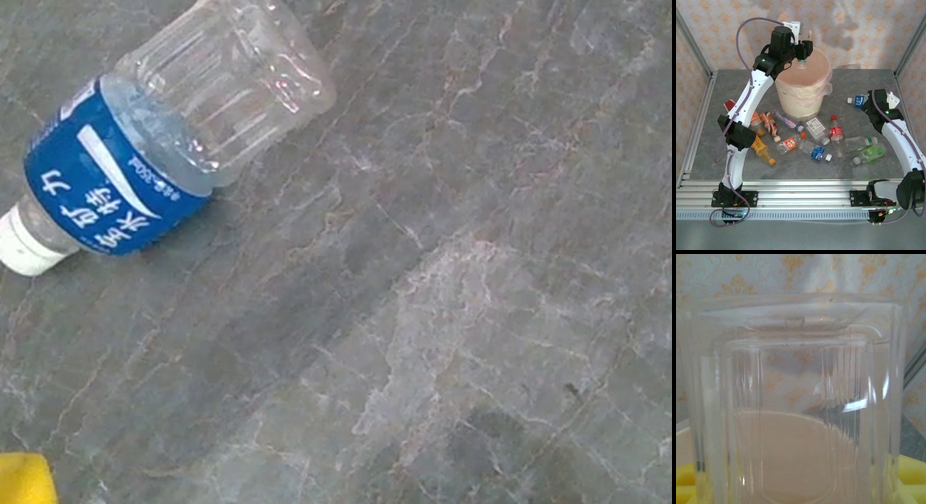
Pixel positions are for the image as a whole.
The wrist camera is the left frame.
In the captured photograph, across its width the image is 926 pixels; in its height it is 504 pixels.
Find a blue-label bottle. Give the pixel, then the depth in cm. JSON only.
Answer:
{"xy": [163, 143], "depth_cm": 25.9}

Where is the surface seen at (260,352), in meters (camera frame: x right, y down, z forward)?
(-0.032, 0.043, 0.288)

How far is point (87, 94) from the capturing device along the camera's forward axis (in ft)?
0.87

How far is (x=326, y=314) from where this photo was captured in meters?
0.29

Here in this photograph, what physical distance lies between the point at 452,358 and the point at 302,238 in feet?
0.28

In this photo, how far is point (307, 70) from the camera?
0.25m

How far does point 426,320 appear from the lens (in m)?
0.28

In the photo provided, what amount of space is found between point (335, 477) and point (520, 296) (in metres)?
0.10

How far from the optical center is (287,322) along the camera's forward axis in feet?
0.95

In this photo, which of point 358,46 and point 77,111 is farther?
point 358,46

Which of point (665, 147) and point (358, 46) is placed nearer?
point (665, 147)

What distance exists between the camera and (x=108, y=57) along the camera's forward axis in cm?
34.8

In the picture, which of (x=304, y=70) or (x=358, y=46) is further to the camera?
(x=358, y=46)

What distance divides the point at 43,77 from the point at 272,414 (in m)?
0.22

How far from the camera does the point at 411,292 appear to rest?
28.2cm

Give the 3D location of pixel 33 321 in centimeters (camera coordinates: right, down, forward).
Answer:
(-13.9, 3.2, 31.6)

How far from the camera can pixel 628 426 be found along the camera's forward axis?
0.818 feet

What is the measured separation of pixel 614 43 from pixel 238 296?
0.674 ft
